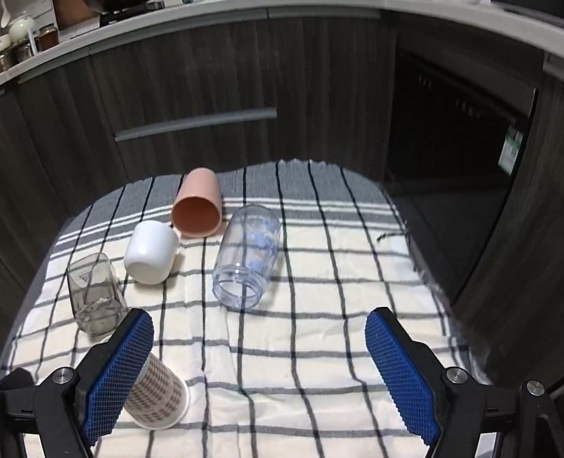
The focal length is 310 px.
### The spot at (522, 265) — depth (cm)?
45.1 centimeters

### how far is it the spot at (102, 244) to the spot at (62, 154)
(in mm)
832 millimeters

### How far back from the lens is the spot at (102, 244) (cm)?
45.0 centimeters

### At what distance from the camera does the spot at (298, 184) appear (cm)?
54.3 centimeters

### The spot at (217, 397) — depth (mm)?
269 millimeters

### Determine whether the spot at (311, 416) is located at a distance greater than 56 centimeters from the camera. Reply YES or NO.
NO

